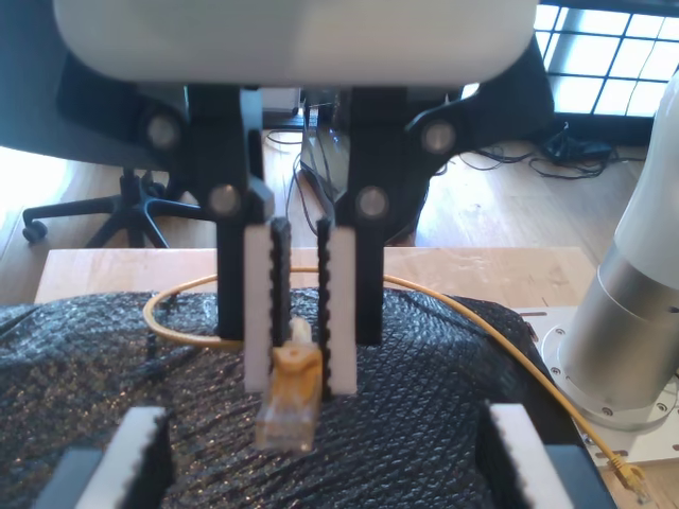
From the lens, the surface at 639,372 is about 21.7 inches away.
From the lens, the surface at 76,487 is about 4.1 inches away.
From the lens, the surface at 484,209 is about 85.2 inches away.
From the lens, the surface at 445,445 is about 17.7 inches away.
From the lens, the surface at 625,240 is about 20.4 inches away.
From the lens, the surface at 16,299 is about 62.8 inches away.
